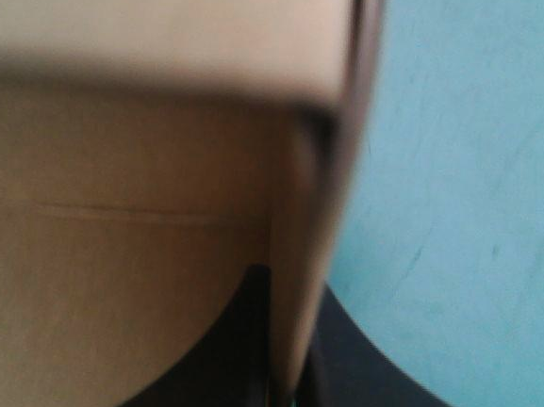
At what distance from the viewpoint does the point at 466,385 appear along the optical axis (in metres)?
0.21

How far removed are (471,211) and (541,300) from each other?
4.9cm

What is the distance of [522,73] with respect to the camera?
20.2 cm

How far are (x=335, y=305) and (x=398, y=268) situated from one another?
0.12 m

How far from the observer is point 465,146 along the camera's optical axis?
8.06 inches

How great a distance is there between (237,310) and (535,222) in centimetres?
16.5

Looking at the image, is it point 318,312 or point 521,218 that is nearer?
point 318,312

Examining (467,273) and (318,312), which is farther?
(467,273)

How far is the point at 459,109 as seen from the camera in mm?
204

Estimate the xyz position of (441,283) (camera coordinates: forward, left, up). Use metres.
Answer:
(0.208, -0.075, -0.035)

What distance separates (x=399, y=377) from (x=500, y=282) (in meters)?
0.16

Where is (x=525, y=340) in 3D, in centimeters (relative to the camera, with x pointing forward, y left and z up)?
(20.9, -11.1, -6.0)

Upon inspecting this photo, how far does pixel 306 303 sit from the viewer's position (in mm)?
98

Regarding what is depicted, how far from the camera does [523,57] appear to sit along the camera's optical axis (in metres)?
0.20

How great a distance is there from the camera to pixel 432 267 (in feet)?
0.68

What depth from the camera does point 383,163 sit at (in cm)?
20.6

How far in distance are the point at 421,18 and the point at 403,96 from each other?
3.5 cm

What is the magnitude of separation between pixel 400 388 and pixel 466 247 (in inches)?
5.98

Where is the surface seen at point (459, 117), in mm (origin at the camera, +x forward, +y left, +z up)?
(204, -83, 38)

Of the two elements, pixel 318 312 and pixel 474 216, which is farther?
pixel 474 216

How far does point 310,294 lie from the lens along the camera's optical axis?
0.336ft
